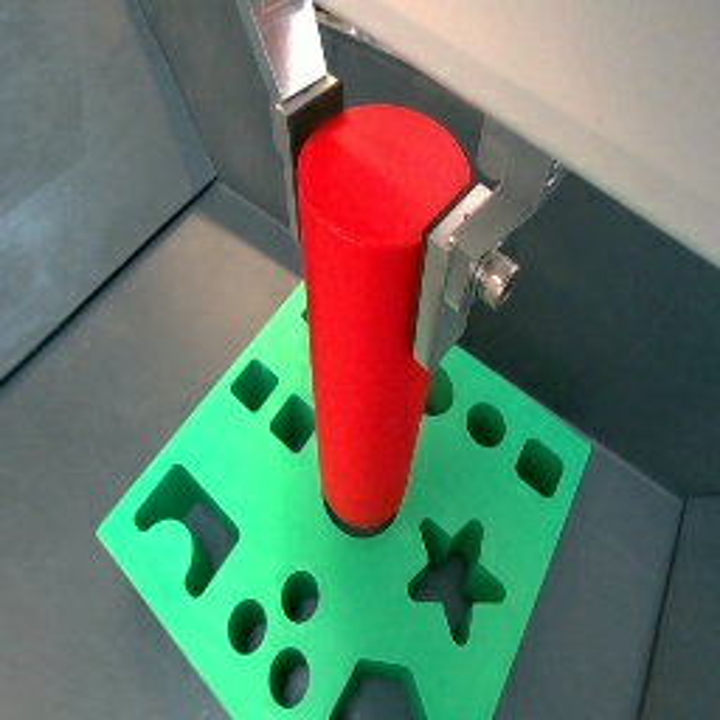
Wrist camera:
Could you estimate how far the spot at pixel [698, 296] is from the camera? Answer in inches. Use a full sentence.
In this image, the depth of the spot at pixel [698, 296] is roughly 10.5 inches.
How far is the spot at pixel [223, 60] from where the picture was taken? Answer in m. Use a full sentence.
The spot at pixel [223, 60] lies at roughly 0.406 meters from the camera.
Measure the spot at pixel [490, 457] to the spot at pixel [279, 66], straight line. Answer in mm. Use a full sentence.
The distance separating the spot at pixel [490, 457] and the spot at pixel [279, 66] is roughly 229 millimeters.
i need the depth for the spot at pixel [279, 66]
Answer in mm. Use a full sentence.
From where the picture was taken, the spot at pixel [279, 66] is about 127 millimeters away.
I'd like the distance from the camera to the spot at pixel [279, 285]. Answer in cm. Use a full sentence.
The spot at pixel [279, 285] sits 42.5 centimeters from the camera.
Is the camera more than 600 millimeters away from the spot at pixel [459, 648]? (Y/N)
N
